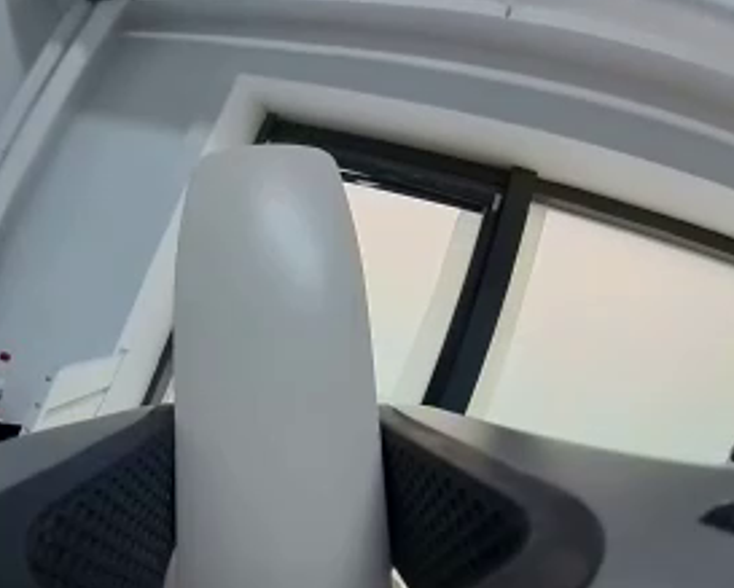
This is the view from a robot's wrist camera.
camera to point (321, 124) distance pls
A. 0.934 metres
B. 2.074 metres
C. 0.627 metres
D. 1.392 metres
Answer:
D.
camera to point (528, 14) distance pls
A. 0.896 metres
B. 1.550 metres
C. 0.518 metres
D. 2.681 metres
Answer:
A.
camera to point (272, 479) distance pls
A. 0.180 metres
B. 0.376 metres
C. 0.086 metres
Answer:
C.
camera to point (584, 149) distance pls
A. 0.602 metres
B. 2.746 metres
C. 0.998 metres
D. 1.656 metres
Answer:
C.
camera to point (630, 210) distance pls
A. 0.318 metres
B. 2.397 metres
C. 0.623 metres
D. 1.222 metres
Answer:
D.
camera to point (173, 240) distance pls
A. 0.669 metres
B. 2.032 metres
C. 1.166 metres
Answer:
C.
